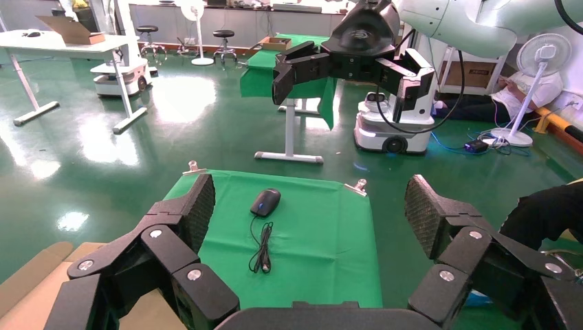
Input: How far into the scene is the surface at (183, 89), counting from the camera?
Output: About 350 centimeters
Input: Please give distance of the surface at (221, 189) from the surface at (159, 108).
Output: About 255 centimeters
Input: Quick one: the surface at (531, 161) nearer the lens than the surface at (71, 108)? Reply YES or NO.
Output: YES
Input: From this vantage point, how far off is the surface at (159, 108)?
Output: About 305 centimeters
